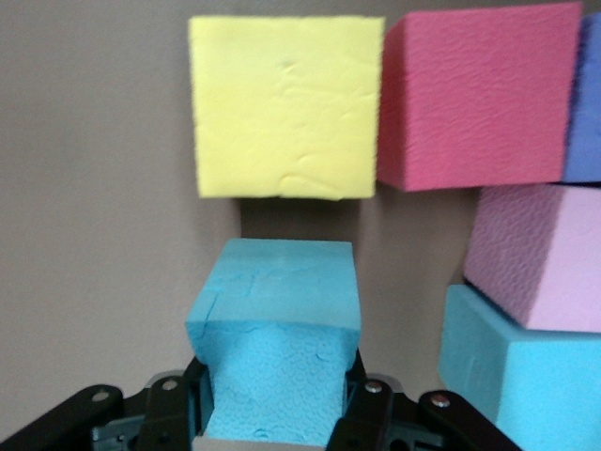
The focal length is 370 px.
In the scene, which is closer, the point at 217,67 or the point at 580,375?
the point at 217,67

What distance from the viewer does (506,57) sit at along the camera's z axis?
4.82 inches

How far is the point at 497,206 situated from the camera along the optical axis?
7.02 inches

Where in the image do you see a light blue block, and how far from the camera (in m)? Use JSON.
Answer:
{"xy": [274, 362], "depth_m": 0.126}

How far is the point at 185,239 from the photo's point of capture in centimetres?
19.4

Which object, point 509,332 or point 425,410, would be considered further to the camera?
point 509,332

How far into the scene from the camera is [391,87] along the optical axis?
0.449 ft

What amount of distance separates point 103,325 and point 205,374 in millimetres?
110

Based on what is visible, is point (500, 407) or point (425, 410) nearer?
point (425, 410)

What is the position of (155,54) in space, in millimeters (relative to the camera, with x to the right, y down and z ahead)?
(-70, -83, 171)

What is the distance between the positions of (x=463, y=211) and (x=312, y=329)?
12.1cm

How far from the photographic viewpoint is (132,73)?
0.566 ft

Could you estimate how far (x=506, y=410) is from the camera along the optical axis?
159 millimetres

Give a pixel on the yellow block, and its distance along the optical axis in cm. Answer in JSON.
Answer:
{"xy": [286, 108], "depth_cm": 12.4}

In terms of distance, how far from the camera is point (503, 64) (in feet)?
0.403

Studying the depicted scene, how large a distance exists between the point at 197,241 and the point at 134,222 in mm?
34

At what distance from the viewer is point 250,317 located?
0.400 ft

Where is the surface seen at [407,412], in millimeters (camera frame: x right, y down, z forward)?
(32, 56, 110)

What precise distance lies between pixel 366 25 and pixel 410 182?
55 mm
